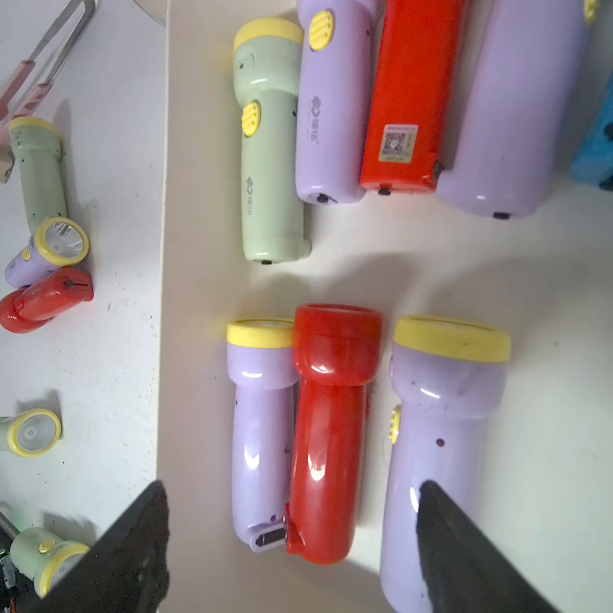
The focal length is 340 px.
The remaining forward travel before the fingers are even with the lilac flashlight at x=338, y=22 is 14 centimeters.
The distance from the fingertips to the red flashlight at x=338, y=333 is 8 centimeters.
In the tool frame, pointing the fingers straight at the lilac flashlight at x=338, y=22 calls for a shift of 2 centimeters to the right and 13 centimeters up.
